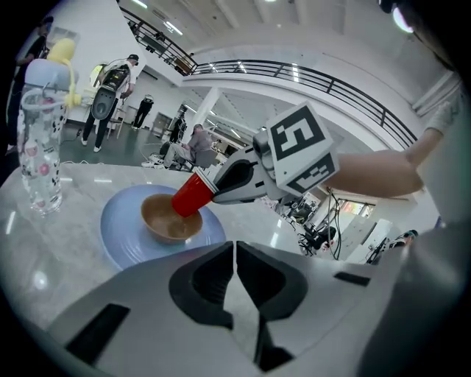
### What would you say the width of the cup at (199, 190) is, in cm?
From the image, the width of the cup at (199, 190) is estimated at 5.4 cm.

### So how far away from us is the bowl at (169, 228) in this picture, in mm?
The range from the camera to the bowl at (169, 228) is 207 mm.

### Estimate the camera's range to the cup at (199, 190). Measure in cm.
From where the picture was taken, the cup at (199, 190) is about 18.6 cm away.

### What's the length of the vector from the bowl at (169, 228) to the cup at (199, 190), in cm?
The distance separating the bowl at (169, 228) and the cup at (199, 190) is roughly 11.4 cm.

